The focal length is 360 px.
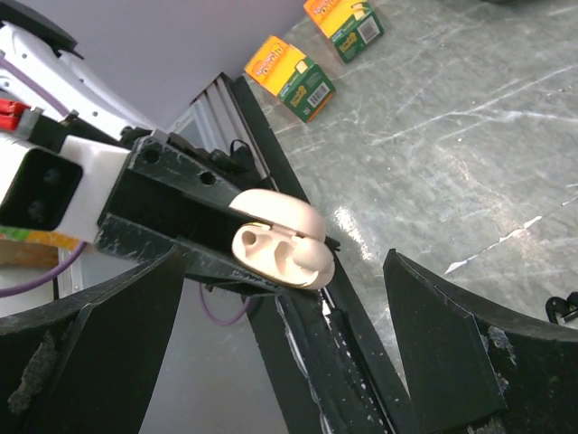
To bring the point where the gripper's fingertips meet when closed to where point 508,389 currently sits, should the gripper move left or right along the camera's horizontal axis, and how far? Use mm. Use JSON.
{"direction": "right", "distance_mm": 43}

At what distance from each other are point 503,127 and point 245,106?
1.414 ft

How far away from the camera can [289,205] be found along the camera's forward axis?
6.24 inches

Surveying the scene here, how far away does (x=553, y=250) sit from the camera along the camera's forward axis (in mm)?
345

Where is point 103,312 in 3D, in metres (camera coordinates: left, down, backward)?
(0.048, 0.024, -0.088)

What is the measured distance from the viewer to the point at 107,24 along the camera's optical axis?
1.865 ft

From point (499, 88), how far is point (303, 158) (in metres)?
0.270

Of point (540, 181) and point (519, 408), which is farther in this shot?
point (540, 181)

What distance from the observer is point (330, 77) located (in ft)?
1.838

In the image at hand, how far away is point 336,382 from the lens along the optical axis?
41.9 centimetres

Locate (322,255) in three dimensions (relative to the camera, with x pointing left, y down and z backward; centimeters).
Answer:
(-1.2, 1.8, -15.6)

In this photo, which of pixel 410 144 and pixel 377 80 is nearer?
pixel 410 144

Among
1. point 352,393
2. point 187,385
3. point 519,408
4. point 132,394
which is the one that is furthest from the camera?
point 187,385

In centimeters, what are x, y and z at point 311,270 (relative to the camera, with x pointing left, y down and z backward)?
(-0.7, 2.6, -16.4)

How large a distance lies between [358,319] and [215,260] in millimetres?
290

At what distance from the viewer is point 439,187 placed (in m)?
0.422

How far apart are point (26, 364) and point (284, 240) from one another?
11.9cm

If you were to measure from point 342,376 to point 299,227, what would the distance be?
32.7 centimetres

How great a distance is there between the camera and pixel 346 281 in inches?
17.93

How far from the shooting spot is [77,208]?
0.198 metres

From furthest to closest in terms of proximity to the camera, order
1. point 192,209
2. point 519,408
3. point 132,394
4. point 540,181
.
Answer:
point 540,181 → point 192,209 → point 132,394 → point 519,408

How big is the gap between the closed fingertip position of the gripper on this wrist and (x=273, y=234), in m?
0.030

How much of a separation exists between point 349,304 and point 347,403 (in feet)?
0.370

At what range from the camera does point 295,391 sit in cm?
44.1

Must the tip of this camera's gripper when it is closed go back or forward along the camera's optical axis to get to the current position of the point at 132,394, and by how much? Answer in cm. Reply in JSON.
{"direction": "back", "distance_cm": 4.6}

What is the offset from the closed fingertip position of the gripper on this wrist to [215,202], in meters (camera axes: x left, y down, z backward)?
(0.039, -0.025, -0.049)
